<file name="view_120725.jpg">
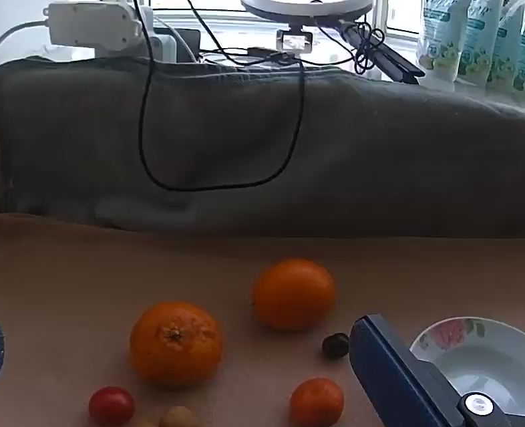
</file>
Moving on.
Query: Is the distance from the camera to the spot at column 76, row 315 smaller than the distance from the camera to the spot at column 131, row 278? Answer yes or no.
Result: Yes
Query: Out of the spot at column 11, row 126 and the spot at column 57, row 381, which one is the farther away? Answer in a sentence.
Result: Between the spot at column 11, row 126 and the spot at column 57, row 381, the greater distance from the camera belongs to the spot at column 11, row 126.
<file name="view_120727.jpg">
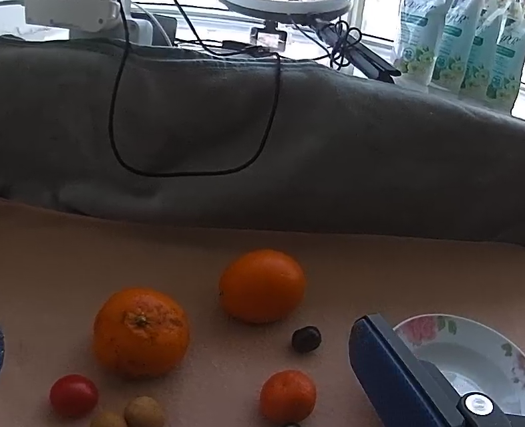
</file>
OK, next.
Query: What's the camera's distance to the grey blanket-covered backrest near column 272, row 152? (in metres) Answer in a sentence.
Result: The camera is separated from the grey blanket-covered backrest near column 272, row 152 by 0.415 m.
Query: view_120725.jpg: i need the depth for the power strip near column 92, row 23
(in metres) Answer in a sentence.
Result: The power strip near column 92, row 23 has a depth from the camera of 0.373 m.
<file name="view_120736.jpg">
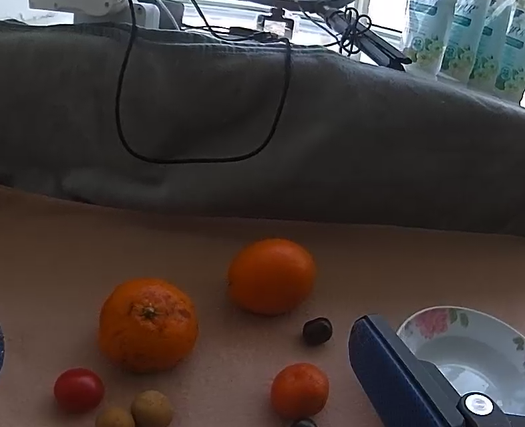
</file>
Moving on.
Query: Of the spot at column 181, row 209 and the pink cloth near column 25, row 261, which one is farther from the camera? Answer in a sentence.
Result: Of the pink cloth near column 25, row 261 and the spot at column 181, row 209, the one with the larger depth is the spot at column 181, row 209.
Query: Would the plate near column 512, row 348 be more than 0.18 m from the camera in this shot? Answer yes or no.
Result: Yes
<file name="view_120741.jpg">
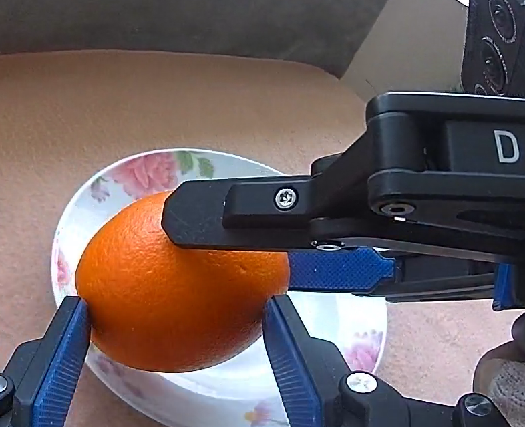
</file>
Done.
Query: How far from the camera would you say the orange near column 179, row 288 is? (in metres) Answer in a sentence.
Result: In this image, the depth of the orange near column 179, row 288 is roughly 0.112 m.
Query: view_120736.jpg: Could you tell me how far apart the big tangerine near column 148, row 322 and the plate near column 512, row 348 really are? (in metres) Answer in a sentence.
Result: Measured in 3D, the distance from the big tangerine near column 148, row 322 to the plate near column 512, row 348 is 0.334 m.
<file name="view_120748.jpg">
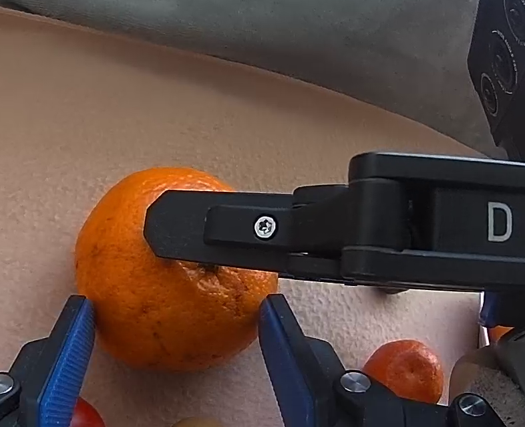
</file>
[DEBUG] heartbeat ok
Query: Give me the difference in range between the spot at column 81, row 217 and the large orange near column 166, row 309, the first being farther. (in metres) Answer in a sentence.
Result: Depth-wise, the spot at column 81, row 217 exceeds the large orange near column 166, row 309 by 0.048 m.
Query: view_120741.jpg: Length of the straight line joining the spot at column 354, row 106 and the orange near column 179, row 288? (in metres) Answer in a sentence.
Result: A string stretched from the spot at column 354, row 106 to the orange near column 179, row 288 would measure 0.418 m.
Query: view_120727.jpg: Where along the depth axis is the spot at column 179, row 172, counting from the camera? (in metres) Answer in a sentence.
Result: Along the camera's viewing axis, the spot at column 179, row 172 is 0.414 m out.
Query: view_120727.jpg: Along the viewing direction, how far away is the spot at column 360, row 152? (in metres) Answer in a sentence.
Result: From the lens, the spot at column 360, row 152 is about 0.429 m away.
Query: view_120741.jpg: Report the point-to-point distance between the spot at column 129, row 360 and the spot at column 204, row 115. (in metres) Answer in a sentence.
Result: The actual distance between the spot at column 129, row 360 and the spot at column 204, row 115 is close to 0.255 m.
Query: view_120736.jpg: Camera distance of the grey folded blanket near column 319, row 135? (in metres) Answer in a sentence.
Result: Measured from the camera, the grey folded blanket near column 319, row 135 is 0.404 m away.
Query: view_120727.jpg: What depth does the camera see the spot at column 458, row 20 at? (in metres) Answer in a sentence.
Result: The spot at column 458, row 20 appears at a camera distance of 0.566 m.
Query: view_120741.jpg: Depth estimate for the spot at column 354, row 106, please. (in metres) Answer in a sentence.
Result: By my estimate, the spot at column 354, row 106 is 0.478 m from the camera.
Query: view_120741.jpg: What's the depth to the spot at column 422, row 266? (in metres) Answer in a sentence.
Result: Relative to the camera, the spot at column 422, row 266 sits at a depth of 0.152 m.
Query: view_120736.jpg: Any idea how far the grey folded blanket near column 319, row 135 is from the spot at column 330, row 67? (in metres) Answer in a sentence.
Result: The Euclidean distance from the grey folded blanket near column 319, row 135 to the spot at column 330, row 67 measures 0.070 m.
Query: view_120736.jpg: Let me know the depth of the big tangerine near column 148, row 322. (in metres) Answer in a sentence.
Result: The big tangerine near column 148, row 322 appears at a camera distance of 0.265 m.
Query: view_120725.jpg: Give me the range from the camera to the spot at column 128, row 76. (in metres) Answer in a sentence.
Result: The spot at column 128, row 76 appears at a camera distance of 0.382 m.
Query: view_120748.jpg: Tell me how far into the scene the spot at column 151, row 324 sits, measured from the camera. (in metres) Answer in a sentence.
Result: The z-distance from the camera to the spot at column 151, row 324 is 0.113 m.
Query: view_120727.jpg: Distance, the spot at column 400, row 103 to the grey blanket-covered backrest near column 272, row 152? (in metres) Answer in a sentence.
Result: A string stretched from the spot at column 400, row 103 to the grey blanket-covered backrest near column 272, row 152 would measure 0.154 m.
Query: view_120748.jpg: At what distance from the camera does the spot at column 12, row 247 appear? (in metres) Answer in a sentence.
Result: The distance between the lens and the spot at column 12, row 247 is 0.136 m.
